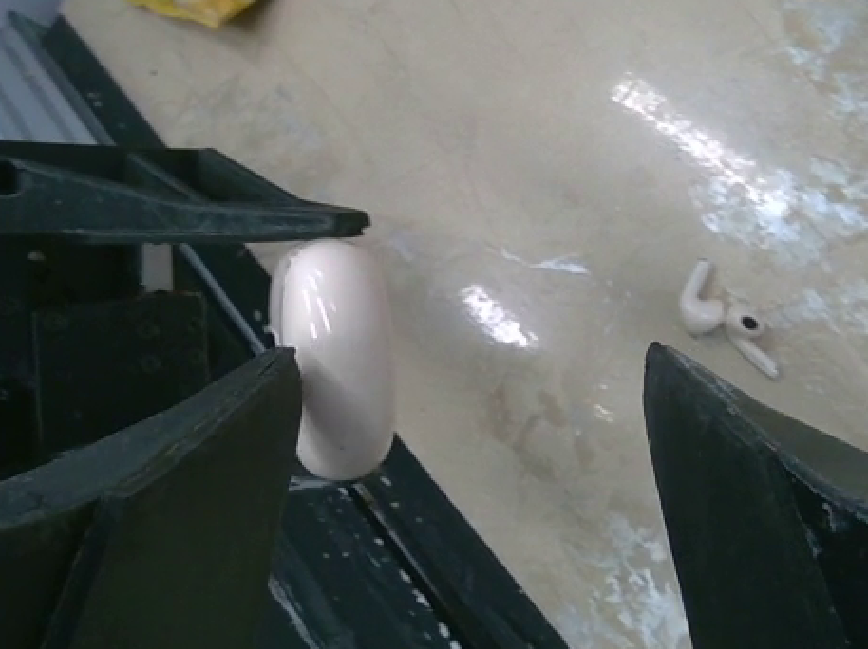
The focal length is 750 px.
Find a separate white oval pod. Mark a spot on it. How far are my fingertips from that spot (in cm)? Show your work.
Where the fingertips would meet: at (469, 361), depth ≈ 14.9 cm
Separate white oval pod: at (329, 312), depth ≈ 15.3 cm
Ahead = object depth - fingertip depth = 15.3 - 14.9 = 0.4 cm
Right of the fingertips ≈ -2.9 cm
Down from the fingertips ≈ -1.0 cm
Distance = √(ahead² + right² + down²) = √(0.4² + (-2.9)² + (-1.0)²) = 3.1 cm
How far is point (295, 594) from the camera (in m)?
0.378
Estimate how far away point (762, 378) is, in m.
0.298
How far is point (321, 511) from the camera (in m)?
0.382
